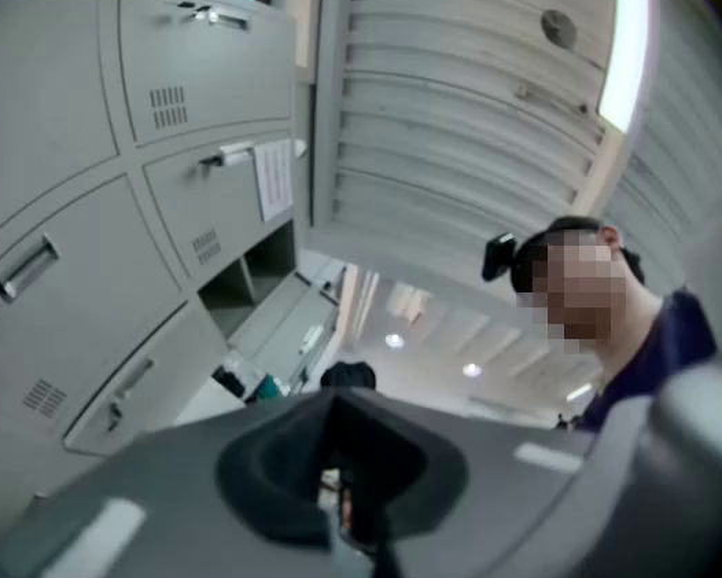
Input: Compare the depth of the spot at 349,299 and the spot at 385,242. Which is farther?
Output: spot at 349,299
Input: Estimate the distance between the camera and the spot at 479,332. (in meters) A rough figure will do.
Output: 4.5
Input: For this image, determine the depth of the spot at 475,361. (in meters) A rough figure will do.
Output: 5.1
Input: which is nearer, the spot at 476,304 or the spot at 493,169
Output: spot at 493,169
